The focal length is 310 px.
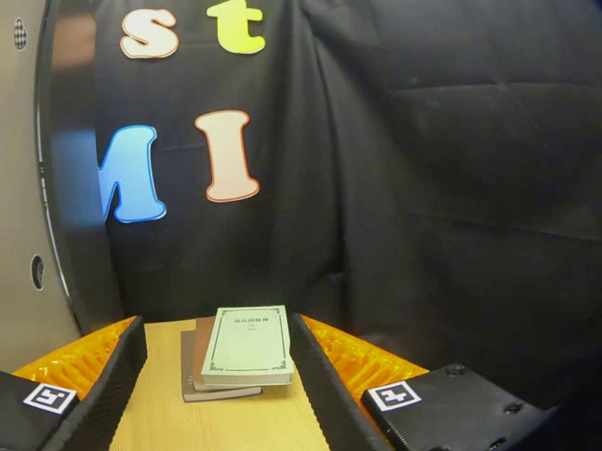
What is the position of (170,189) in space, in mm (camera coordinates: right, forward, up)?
(-351, 742, 110)

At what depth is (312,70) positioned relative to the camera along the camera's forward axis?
806mm

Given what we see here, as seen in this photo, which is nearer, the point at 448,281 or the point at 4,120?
the point at 4,120

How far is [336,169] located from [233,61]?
19.03 inches

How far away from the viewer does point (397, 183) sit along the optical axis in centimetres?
77.9

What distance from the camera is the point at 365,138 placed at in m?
0.793

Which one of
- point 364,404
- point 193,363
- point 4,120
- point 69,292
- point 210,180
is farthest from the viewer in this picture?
point 210,180

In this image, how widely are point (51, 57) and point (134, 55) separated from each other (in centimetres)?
54.1

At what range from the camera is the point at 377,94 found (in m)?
0.747

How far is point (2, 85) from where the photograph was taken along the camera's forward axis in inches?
5.34

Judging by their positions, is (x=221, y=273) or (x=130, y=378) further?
(x=221, y=273)

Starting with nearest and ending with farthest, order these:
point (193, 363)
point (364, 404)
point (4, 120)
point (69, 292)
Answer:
point (364, 404) < point (4, 120) < point (69, 292) < point (193, 363)

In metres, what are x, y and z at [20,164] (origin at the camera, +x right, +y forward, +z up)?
(-0.280, 0.194, 0.066)

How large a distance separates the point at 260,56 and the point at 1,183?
0.842 meters

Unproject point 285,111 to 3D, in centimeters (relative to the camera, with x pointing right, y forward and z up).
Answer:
(-3.2, 81.4, 37.8)

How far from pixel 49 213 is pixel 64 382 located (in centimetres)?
29.5

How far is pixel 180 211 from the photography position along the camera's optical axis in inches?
30.06

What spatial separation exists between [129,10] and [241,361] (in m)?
1.127

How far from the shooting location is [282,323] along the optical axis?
600 millimetres

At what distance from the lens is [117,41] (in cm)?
58.2

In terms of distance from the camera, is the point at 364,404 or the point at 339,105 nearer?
the point at 364,404

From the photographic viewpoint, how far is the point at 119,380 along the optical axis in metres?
0.086

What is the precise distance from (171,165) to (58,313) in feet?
1.899
